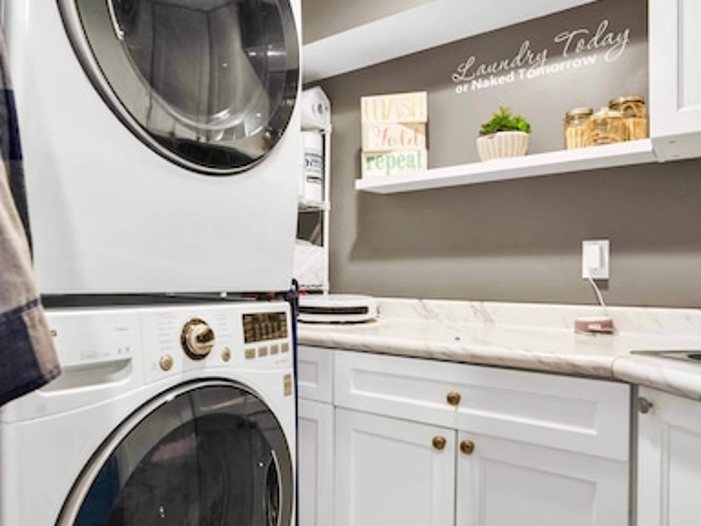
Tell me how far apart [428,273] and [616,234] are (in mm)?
656

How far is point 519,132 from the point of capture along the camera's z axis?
1752 millimetres

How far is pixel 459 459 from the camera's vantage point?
1.24m

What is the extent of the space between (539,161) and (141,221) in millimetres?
1291

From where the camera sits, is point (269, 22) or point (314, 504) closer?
point (269, 22)

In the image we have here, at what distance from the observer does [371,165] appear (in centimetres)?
202

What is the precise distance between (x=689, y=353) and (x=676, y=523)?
1.23 feet

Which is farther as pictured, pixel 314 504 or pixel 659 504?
pixel 314 504

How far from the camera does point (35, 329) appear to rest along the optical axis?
0.40 m

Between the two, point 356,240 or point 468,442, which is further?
point 356,240

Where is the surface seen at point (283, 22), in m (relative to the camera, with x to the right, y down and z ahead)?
(-0.15, -0.53, 1.10)

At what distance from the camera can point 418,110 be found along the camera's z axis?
1.99m

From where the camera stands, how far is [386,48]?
208 cm

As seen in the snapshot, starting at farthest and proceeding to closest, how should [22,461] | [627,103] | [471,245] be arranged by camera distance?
[471,245] → [627,103] → [22,461]

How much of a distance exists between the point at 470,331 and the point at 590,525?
711 mm

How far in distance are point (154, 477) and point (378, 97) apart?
1.65 metres

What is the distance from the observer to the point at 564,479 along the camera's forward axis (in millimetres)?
1127

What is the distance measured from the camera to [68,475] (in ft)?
2.24

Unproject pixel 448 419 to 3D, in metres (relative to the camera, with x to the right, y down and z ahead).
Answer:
(0.23, 0.38, 1.25)

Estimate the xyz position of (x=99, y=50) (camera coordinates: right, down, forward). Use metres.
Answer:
(-0.39, -0.33, 0.74)

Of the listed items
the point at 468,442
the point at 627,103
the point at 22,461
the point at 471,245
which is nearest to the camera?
the point at 22,461

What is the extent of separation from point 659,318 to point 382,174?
1.03 m

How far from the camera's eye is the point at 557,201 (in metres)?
1.82
